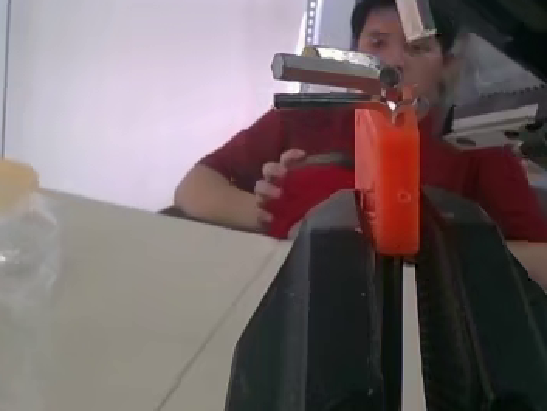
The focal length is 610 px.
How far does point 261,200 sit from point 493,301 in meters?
0.837

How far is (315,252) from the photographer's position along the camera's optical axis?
0.237 ft

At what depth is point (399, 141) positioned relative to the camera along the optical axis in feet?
0.265

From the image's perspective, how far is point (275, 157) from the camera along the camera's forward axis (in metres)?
1.073

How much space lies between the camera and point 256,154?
1083mm

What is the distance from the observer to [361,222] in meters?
0.081

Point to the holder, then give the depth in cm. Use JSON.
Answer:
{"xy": [386, 172], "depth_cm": 8.1}

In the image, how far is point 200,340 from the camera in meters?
0.482

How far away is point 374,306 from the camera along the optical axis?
6.6cm

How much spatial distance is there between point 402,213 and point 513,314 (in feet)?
0.069

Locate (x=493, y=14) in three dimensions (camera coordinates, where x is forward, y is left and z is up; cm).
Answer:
(10.8, -4.1, 3.5)

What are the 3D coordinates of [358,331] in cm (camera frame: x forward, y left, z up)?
(6.2, -0.9, -1.3)

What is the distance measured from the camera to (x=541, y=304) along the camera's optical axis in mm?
67
